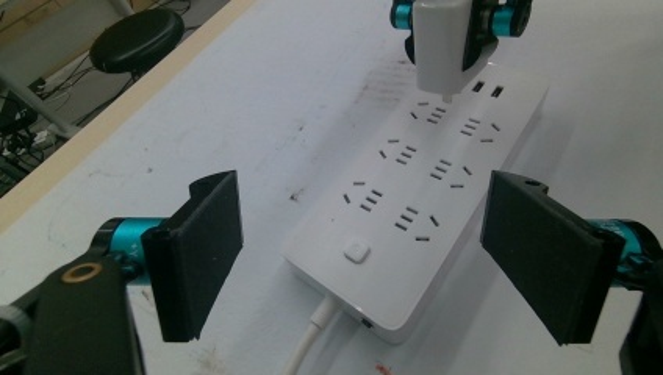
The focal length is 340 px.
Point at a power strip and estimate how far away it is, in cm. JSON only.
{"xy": [371, 250], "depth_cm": 19.4}
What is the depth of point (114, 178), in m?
0.325
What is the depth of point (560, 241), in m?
0.075
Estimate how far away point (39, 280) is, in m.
0.271
